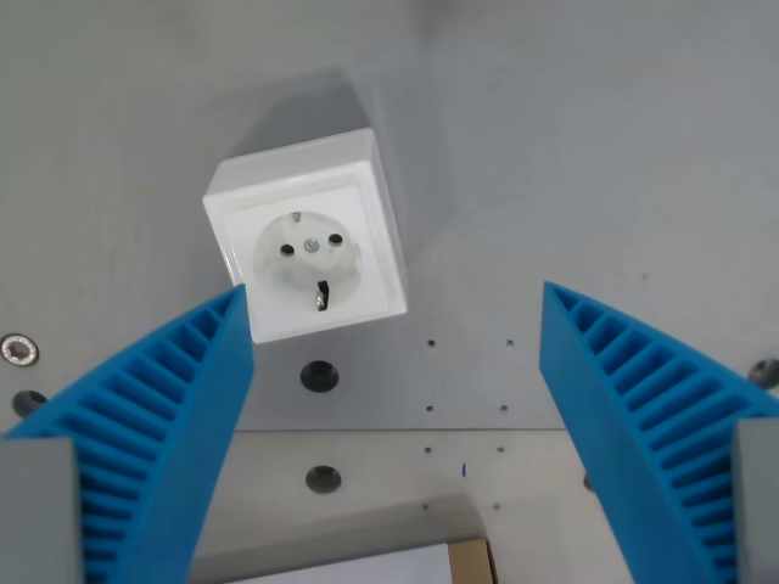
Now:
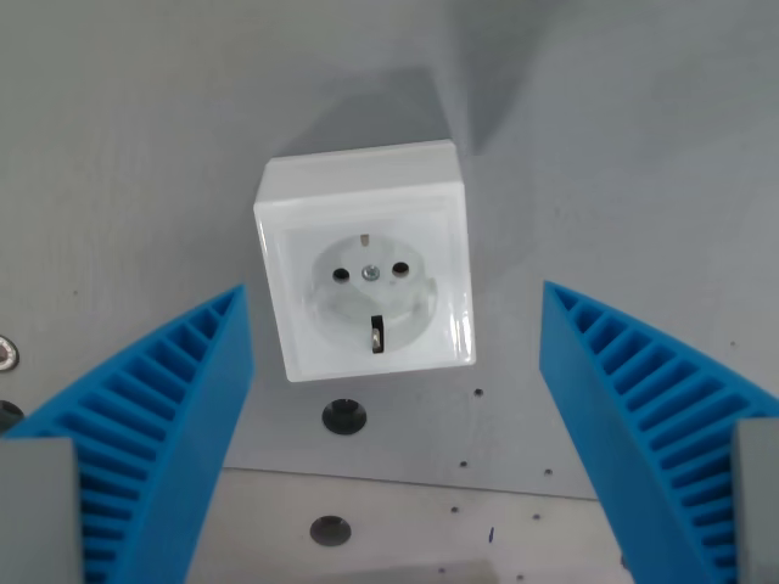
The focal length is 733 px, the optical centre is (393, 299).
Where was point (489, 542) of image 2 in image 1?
[463, 476]
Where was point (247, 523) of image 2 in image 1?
[250, 479]
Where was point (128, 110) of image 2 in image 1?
[99, 133]
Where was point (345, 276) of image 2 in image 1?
[290, 251]
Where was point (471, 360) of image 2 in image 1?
[402, 310]
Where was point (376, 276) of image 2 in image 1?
[316, 248]
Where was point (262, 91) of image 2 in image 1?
[206, 105]
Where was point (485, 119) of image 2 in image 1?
[396, 106]
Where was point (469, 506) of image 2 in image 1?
[440, 445]
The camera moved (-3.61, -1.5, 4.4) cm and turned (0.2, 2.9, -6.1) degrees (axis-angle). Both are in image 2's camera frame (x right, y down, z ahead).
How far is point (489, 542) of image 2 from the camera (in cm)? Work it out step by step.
Match in image 1: (463, 476)
Lens distortion: small
Without the rotation = (463, 476) rotated by (-0.2, -2.9, 6.1) degrees = (407, 483)
Shift in x = 407 − 489 = -82 px
Pixels from centre = 407 − 393 = 14 px
Depth = (focal length × move right − pixels from centre × move ahead) ÷ shift = (733 × (-3.61) − 14 × 4.4) ÷ (-82) = (-2646.13 − 61.6) ÷ (-82) = -2707.73 ÷ (-82) = 33.0 cm
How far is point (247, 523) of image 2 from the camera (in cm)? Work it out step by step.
Match in image 1: (250, 479)
Lens distortion: small
Without the rotation = (250, 479) rotated by (-0.2, -2.9, 6.1) degrees = (192, 465)
Shift in y = 465 − 523 = -58 px
Pixels from centre = 465 − 299 = 166 px
Depth = (focal length × move down − pixels from centre × move ahead) ÷ shift = (733 × (-1.5) − 166 × 4.4) ÷ (-58) = (-1099.5 − 730.4) ÷ (-58) = -1829.9 ÷ (-58) = 31.6 cm
